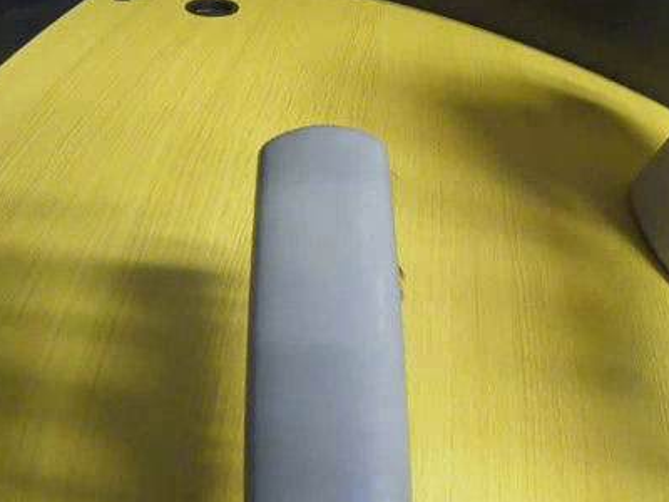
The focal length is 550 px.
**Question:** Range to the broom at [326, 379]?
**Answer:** 3.9 inches

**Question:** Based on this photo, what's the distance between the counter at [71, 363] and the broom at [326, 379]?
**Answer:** 5.5 inches

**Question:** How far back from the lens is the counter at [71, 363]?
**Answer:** 7.6 inches

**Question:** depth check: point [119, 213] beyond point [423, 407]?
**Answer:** yep

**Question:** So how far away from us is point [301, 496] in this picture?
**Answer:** 3.5 inches

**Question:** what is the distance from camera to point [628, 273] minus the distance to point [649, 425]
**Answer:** 2.7 inches

